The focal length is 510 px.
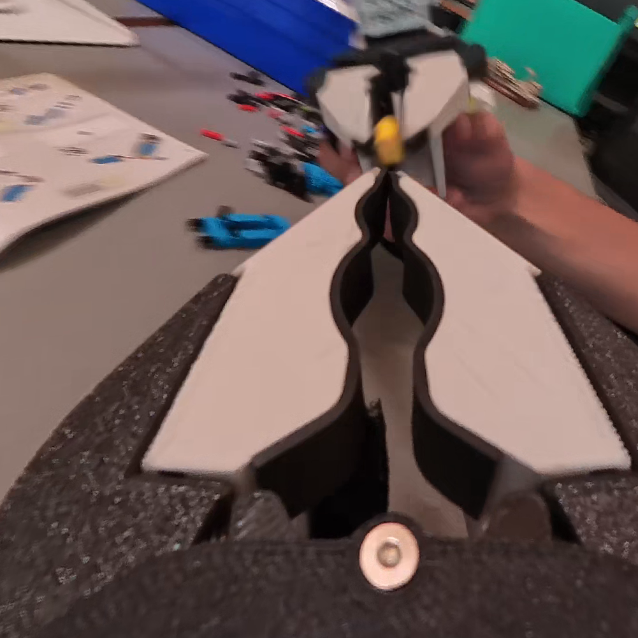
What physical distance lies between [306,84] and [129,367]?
0.195 meters

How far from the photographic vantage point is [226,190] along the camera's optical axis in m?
0.357

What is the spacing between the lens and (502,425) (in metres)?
0.070

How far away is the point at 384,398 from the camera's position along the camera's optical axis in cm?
27.2

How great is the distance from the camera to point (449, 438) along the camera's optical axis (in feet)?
0.237

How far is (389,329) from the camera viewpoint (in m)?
0.313

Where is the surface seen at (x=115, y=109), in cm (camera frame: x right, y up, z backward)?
(-14.5, 15.5, -37.7)

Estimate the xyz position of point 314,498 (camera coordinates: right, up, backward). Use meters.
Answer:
(0.001, -0.024, -0.080)

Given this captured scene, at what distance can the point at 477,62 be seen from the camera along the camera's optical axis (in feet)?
0.681

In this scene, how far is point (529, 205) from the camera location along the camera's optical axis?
0.331 m

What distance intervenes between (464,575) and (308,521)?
16.9 cm

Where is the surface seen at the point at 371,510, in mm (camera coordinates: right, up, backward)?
(24, -74, -225)

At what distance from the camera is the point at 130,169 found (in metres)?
0.330

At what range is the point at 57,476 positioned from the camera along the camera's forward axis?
0.238ft
